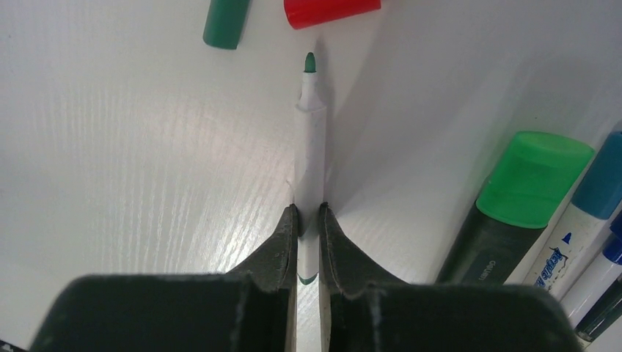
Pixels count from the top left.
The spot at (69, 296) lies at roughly 3.4 cm from the camera.
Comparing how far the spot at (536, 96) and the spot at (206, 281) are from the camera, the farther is the spot at (536, 96).
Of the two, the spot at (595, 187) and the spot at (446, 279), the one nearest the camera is the spot at (595, 187).
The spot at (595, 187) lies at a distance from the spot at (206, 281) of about 13.9 cm.
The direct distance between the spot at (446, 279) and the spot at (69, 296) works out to 14.7 cm.
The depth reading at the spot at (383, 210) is 14.4 cm.
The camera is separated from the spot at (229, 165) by 14.7 cm.
